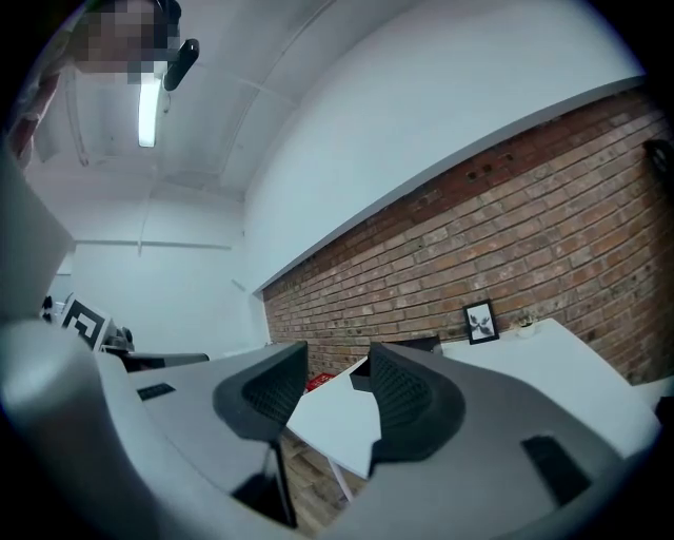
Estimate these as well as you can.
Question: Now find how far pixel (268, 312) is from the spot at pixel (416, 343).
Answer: 72.4 inches

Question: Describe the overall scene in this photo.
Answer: A gripper with dark textured fingertips reaches into a room with white upper walls and a brick lower wall. White tabletops stand near the bricks, one holding a black-framed picture of a plant. A bright strip light hangs from the ceiling, and a black-and-white square marker is visible on the left.

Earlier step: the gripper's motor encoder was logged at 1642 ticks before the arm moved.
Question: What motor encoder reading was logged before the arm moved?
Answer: 1642 ticks

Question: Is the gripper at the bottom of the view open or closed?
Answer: The gripper is open, with a gap between its two dark fingertips.

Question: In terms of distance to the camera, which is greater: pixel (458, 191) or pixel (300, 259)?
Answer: pixel (300, 259)

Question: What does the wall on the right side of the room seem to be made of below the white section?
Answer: It seems to be made of reddish-brown bricks.

